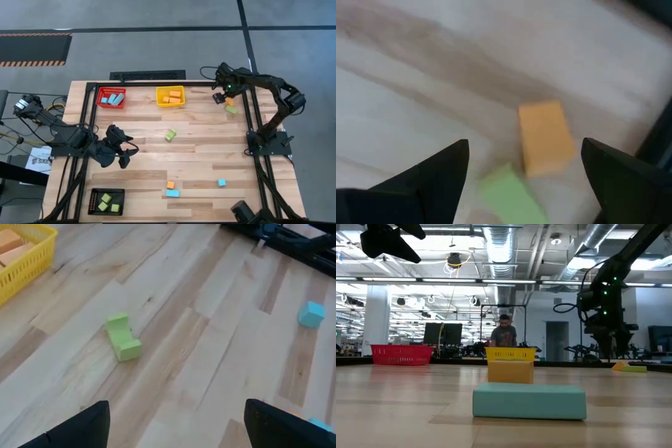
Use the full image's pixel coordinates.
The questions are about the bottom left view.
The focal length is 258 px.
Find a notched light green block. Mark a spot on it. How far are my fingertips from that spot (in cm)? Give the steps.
Where the fingertips would meet: at (177, 412), depth ≈ 11.0 cm
Notched light green block: at (122, 338), depth ≈ 35.4 cm
Forward = object depth - fingertip depth = 35.4 - 11.0 = 24.4 cm
Right of the fingertips ≈ -5.3 cm
Down from the fingertips ≈ -5.8 cm
Straight-line distance = sqrt(forward^2 + right^2 + down^2) = sqrt(24.4^2 + (-5.3)^2 + (-5.8)^2) = 25.6 cm
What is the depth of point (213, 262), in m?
0.509
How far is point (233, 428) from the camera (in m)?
0.330
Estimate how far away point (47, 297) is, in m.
0.386
